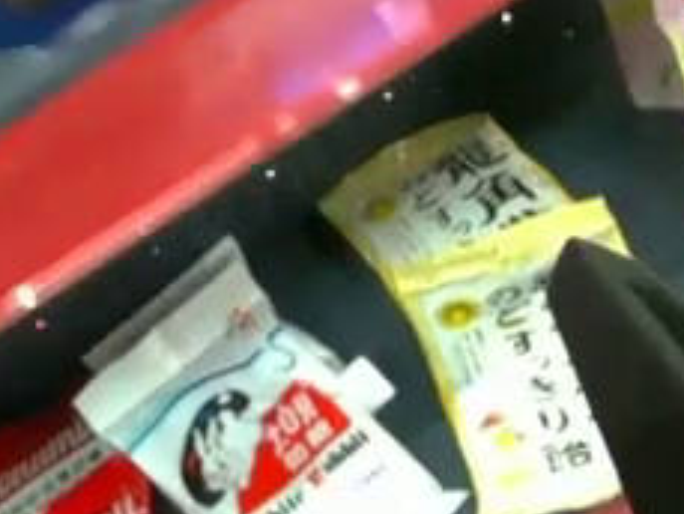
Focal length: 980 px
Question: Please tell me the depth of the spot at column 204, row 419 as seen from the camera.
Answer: 59.7 centimetres

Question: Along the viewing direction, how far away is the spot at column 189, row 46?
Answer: 23.5 centimetres

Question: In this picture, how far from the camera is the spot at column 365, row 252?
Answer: 69.1 centimetres

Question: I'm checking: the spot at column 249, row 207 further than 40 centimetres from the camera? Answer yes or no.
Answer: Yes

